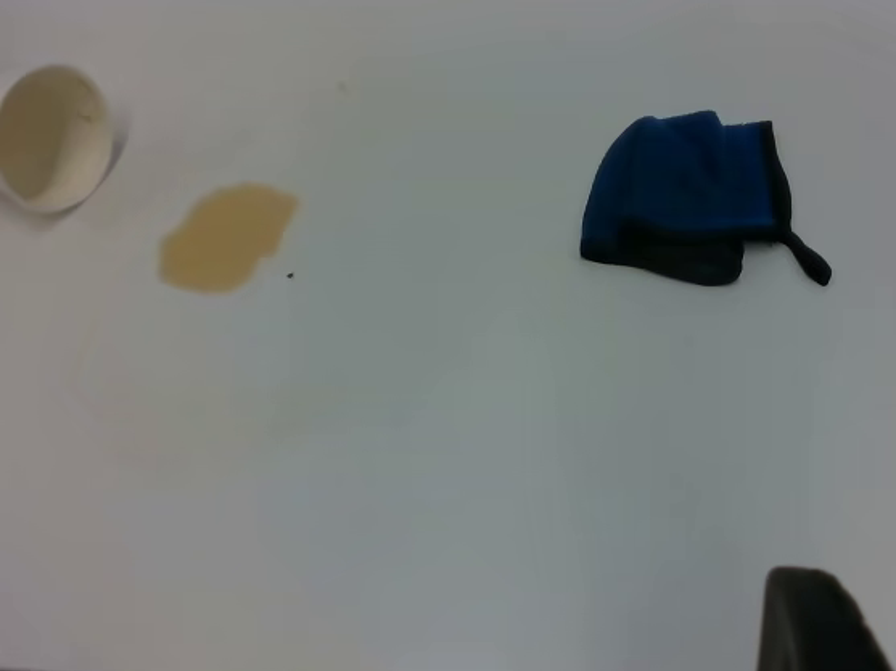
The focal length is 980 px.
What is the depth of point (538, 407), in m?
0.55
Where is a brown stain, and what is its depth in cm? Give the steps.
Location: (234, 227)
Edges: (177, 287), (276, 188)
Apparent size = √((276 - 177)² + (287 - 188)²) = 140 px
Real size ≈ 9.3 cm
Distance = focal length × real size / apparent size = 980 × 9.3 / 140 = 65.1 cm
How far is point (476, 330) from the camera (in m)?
0.58
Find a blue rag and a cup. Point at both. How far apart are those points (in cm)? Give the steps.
Blue rag: at (687, 187), depth ≈ 61.4 cm
Cup: at (55, 115), depth ≈ 63.9 cm
Difference in the image plane ≈ 40.8 cm
Depth difference = 63.9 - 61.4 = 2.5 cm
Total distance = √(difference in the image plane² + depth difference²) = √(40.8² + 2.5²) = 40.9 cm
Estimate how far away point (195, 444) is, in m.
0.54
